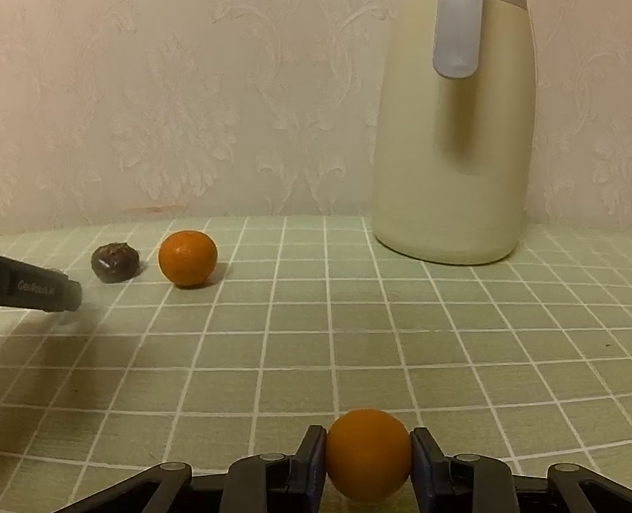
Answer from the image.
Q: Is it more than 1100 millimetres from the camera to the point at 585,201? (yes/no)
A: No
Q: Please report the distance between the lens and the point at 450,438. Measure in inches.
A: 7.3 inches
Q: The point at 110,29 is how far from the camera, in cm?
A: 40.5 centimetres
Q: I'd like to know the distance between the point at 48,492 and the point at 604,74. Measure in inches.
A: 23.7 inches
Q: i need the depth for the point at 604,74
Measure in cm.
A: 41.4 centimetres
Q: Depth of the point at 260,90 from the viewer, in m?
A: 0.438 metres
